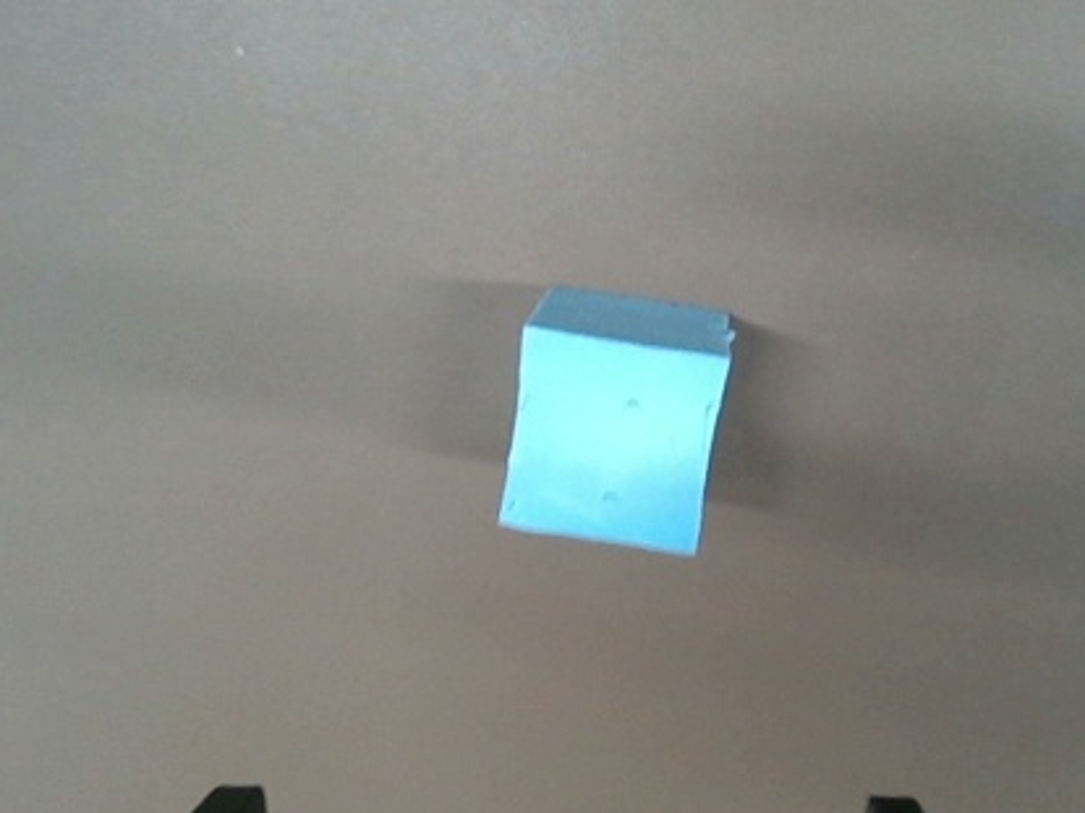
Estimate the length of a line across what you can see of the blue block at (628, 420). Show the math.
Real span ~ 5.5 cm
Opposite edges: (518, 405), (712, 433)
Span in pixels = sqrt((712 - 518)**2 + (433 - 405)**2) = 196 px
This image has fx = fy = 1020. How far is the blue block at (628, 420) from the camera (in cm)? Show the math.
Distance from the camera = focal length * real span / span in pixels = 1020 * 5.5 / 196 = 28.6 cm
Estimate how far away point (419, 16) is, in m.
0.305
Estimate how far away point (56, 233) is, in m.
0.338
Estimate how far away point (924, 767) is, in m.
0.388
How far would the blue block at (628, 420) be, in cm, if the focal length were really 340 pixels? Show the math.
Distance from the camera = focal length * real span / span in pixels = 340 * 5.5 / 196 = 9.5 cm
